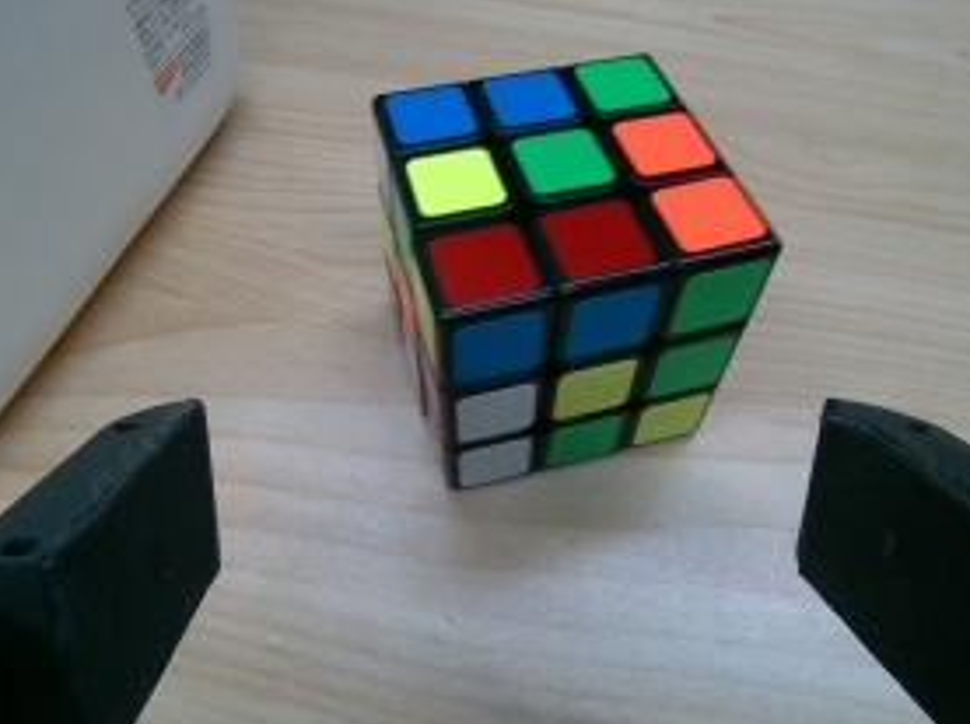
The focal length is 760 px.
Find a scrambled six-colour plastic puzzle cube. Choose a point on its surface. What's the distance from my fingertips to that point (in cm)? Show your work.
Where the fingertips would meet: at (507, 460), depth ≈ 11.2 cm
Scrambled six-colour plastic puzzle cube: at (586, 243), depth ≈ 11.8 cm
Forward = object depth - fingertip depth = 11.8 - 11.2 = 0.6 cm
Right of the fingertips ≈ 1.3 cm
Down from the fingertips ≈ -3.3 cm
Total distance = √(forward² + right² + down²) = √(0.6² + 1.3² + (-3.3)²) = 3.6 cm
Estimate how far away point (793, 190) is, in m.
0.206
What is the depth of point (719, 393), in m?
0.171
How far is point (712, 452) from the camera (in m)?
0.162
